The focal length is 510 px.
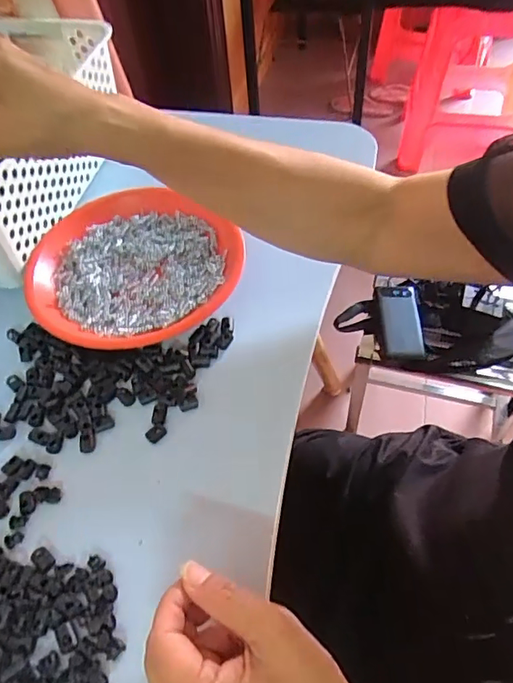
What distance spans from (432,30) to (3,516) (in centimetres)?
146.3

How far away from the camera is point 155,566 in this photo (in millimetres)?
329

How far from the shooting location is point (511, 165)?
288 millimetres

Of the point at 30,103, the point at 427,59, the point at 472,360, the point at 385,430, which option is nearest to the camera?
the point at 30,103

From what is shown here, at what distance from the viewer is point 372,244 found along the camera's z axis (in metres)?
0.367

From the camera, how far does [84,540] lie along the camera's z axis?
0.338 m

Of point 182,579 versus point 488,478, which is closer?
point 182,579

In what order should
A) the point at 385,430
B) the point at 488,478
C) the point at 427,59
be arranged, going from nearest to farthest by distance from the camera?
1. the point at 488,478
2. the point at 385,430
3. the point at 427,59

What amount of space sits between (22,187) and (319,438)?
15.80 inches

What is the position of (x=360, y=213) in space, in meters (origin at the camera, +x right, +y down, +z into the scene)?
(0.075, -0.092, 0.365)

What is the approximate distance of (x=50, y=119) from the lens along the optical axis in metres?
0.311

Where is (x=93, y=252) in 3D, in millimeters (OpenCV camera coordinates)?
(-156, -85, 486)

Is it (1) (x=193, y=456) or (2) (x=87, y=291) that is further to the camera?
(2) (x=87, y=291)

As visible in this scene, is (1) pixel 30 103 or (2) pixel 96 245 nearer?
(1) pixel 30 103

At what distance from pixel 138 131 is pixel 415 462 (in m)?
0.402

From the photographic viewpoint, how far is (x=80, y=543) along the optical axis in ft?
1.103

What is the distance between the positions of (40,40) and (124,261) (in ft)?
1.025

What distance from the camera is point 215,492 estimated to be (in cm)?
35.7

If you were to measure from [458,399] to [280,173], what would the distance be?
2.731ft

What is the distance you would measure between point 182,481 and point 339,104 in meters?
1.682

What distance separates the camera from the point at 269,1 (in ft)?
4.809

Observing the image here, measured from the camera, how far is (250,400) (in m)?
0.401

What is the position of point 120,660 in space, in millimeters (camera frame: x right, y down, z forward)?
(-79, 185, 294)
